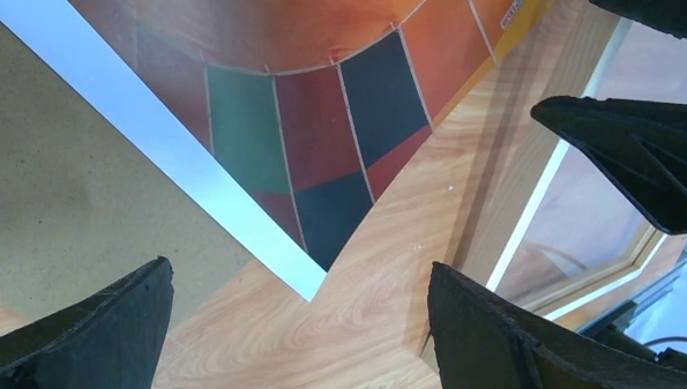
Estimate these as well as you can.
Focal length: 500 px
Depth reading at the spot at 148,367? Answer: 121mm
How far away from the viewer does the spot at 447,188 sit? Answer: 298mm
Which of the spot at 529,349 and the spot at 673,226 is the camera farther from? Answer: the spot at 673,226
